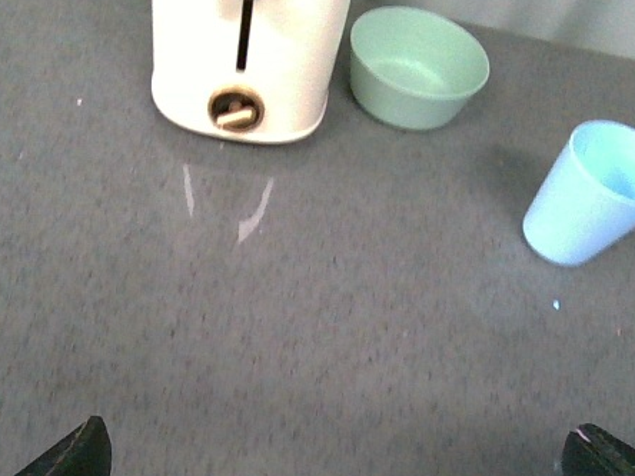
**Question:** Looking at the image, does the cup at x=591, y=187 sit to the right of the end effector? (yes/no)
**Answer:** yes

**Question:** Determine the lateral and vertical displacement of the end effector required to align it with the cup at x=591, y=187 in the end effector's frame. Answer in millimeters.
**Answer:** right 188 / down 37

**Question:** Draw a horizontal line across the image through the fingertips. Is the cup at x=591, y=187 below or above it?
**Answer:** above

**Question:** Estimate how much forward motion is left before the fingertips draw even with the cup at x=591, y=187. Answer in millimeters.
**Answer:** 276

